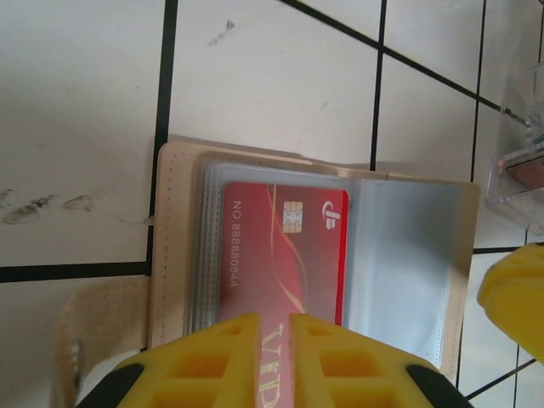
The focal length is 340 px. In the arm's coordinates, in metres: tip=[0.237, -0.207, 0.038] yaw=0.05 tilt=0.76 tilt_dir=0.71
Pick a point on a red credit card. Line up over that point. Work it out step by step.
Red credit card: at (284, 231)
Where the gripper would land: (243, 311)
Offset right in the picture ≈ 0.015 m
Offset up in the picture ≈ 0.024 m
Picture right, in the arm's axes = (cos(yaw), sin(yaw)) = (cos(0.05), sin(0.05)) = (0.999, 0.050)
Picture up, in the arm's axes = (-sin(yaw), cos(yaw)) = (-0.050, 0.999)
Move = offset right · picture right + offset up · picture up = 0.015 · (0.999, 0.050) + 0.024 · (-0.050, 0.999) = (0.014, 0.025) m
Goal = tip + move = (0.237, -0.207) + (0.014, 0.025) = (0.251, -0.182) m
Distance to move = √(0.014² + 0.025²) = 0.029 m
Lined up before the move (within 0.02 m)? 0.029 ≥ 0.02, so no
